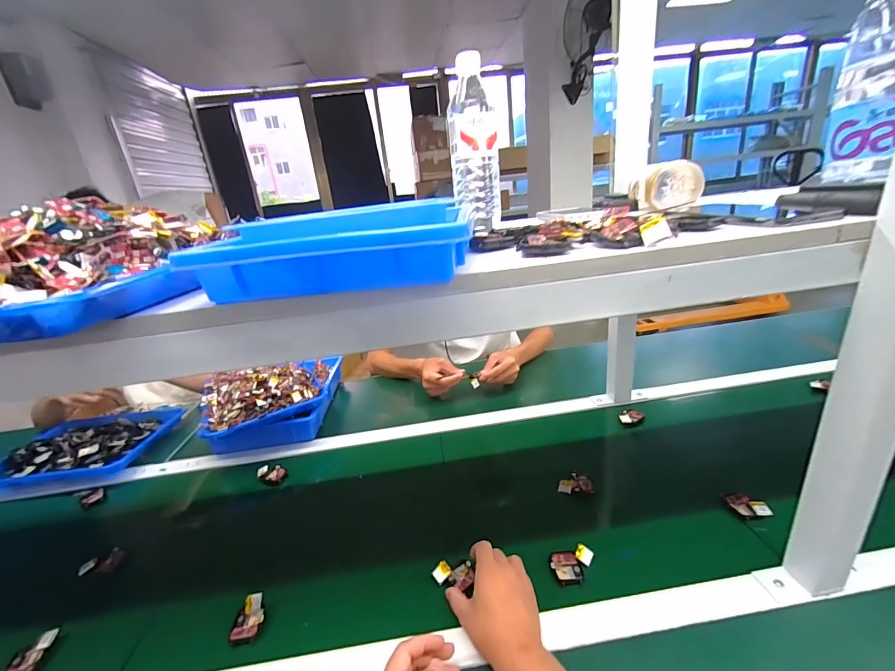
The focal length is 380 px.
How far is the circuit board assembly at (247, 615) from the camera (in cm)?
48.2
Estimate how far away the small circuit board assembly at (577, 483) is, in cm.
63.7
